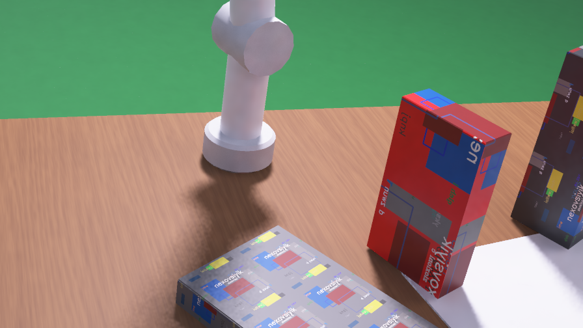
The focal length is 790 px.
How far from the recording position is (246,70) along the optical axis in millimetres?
814

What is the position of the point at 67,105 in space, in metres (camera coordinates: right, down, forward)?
(-0.688, -0.179, 2.428)

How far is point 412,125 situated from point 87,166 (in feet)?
1.157

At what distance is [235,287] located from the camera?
66.1 centimetres

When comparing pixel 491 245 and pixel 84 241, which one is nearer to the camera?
pixel 84 241

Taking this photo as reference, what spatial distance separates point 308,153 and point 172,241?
238mm

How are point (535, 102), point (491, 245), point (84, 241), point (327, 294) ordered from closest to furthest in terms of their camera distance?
point (327, 294) → point (84, 241) → point (491, 245) → point (535, 102)

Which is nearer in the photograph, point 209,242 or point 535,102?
point 209,242

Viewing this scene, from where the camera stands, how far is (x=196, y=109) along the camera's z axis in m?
2.525

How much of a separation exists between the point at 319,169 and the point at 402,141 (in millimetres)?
202

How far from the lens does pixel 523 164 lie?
0.974 meters

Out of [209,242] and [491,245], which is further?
[491,245]

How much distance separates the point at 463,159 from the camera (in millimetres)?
660

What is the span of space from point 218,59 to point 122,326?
2302 mm

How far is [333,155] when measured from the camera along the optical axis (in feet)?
3.044

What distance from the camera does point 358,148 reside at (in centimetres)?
95.0

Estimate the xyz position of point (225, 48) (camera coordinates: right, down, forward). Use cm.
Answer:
(-6.8, -11.9, 81.4)

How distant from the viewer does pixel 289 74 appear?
9.371ft

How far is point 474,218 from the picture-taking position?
2.271 ft

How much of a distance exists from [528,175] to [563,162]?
0.144 feet

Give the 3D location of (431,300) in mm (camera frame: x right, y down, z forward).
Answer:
(127, 124, 721)

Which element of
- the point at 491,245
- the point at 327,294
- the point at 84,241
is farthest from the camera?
the point at 491,245

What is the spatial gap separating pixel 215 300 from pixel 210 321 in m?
0.019
